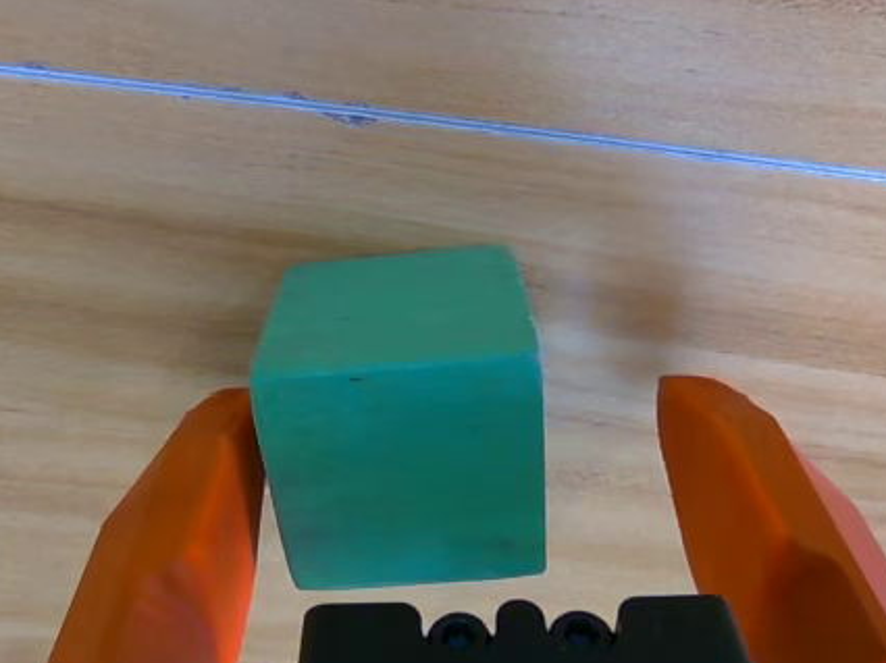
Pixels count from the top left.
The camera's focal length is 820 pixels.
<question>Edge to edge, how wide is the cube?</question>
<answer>approx. 39 millimeters</answer>
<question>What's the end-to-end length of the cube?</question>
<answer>approx. 55 millimeters</answer>
